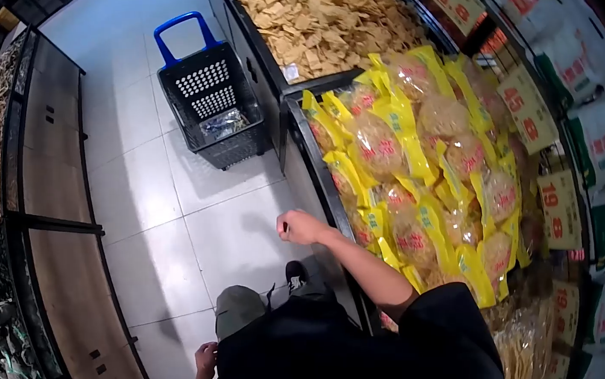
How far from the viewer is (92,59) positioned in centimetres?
189.9

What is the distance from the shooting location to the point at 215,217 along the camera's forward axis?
1500 millimetres

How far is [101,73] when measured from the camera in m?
1.809

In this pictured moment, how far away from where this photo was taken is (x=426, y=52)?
646mm

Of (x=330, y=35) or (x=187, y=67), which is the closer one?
(x=330, y=35)

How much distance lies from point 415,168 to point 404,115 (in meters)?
0.124

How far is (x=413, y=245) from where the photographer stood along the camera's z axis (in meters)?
0.539

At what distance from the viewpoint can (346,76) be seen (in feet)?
2.657

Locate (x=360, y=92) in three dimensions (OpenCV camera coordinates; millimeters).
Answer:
(179, -282, 724)

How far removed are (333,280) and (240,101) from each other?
1.153 meters

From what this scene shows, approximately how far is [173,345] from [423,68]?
1.941 meters

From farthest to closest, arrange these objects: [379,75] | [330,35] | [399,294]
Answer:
[330,35]
[379,75]
[399,294]

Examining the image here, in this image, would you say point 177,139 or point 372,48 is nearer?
point 372,48

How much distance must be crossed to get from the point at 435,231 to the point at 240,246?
1215 mm

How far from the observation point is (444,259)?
0.481 m

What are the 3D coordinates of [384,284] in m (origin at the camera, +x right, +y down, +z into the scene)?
(0.155, 0.166, 0.439)

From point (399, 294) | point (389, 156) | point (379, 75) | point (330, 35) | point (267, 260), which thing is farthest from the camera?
point (267, 260)

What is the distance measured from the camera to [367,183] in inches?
27.44

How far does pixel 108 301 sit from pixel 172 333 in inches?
18.56

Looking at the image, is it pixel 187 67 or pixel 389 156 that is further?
pixel 187 67

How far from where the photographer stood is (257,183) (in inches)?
62.40

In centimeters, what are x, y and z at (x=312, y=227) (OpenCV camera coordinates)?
(2.2, 8.1, 55.6)

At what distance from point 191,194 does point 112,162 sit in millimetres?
738
